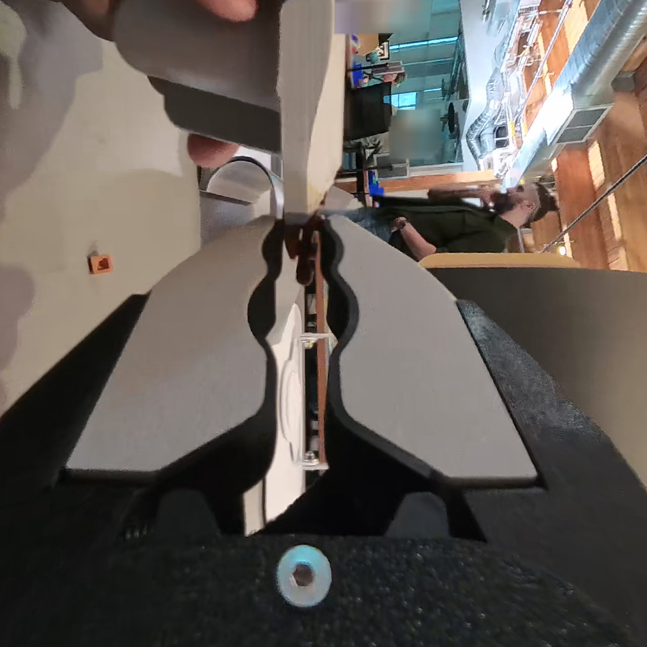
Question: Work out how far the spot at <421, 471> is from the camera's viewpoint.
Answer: 3 in

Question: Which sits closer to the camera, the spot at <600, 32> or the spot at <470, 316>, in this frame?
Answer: The spot at <470, 316>

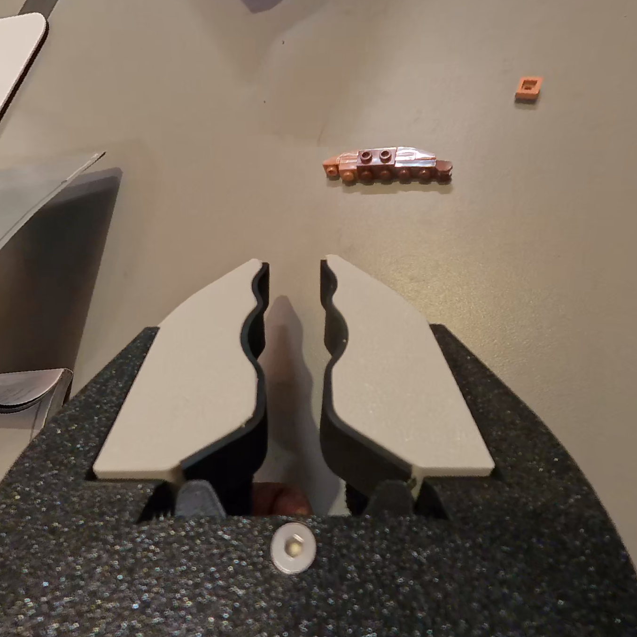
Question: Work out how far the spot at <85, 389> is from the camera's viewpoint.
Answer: 3 in

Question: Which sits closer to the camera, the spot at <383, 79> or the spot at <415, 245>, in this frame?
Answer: The spot at <415, 245>

